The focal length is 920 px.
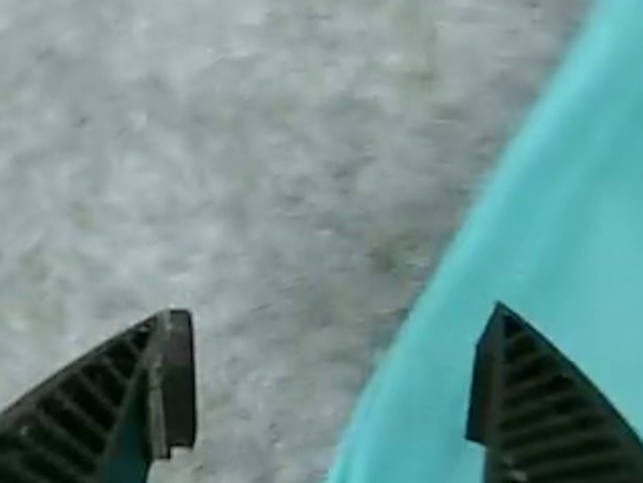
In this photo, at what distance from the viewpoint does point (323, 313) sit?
16.4 centimetres

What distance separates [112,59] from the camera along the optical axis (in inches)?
5.83

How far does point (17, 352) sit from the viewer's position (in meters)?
0.155

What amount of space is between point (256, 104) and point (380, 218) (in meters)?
0.029

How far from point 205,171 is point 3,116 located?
0.114ft

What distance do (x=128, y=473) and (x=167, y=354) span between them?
1.7 centimetres

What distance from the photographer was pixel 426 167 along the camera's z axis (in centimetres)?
16.2

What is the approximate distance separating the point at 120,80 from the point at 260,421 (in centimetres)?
6.5

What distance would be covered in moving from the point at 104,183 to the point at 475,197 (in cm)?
6.4

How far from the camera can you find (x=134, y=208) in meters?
0.154

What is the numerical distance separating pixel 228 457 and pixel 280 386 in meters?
0.016

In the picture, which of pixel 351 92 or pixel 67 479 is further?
pixel 351 92

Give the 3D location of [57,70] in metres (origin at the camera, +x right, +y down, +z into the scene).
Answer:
(-0.043, -0.028, 0.147)

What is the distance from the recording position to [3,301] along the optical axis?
153mm

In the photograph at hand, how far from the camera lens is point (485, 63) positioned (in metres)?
0.160

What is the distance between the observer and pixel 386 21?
0.510 ft

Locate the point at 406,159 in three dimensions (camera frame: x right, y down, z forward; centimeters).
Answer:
(1.5, -1.4, 16.1)

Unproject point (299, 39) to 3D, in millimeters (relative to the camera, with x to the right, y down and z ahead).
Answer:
(-4, -34, 153)

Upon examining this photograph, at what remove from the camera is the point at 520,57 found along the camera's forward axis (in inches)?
6.33

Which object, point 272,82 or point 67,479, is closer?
point 67,479
